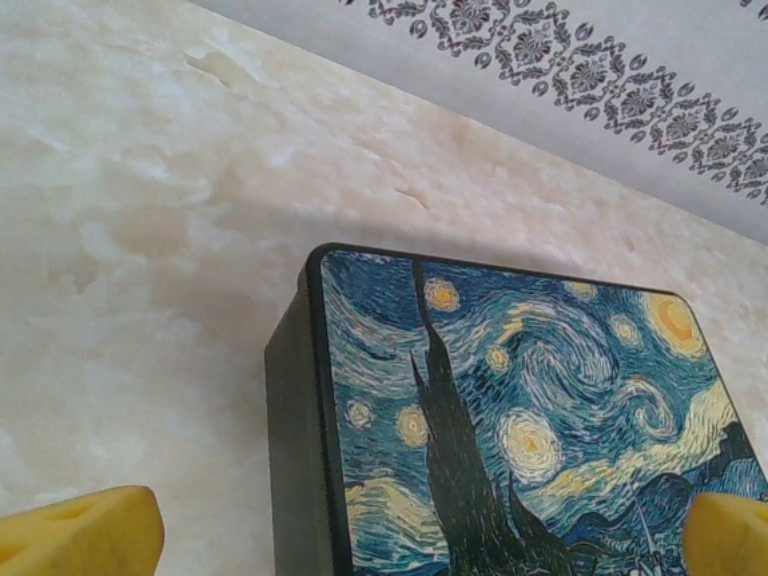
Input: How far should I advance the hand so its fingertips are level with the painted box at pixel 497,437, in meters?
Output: 0.100 meters.
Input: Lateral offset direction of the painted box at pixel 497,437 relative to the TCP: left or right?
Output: Right.
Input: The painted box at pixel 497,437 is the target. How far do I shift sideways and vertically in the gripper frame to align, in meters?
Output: 0.030 meters right, 0.061 meters down.
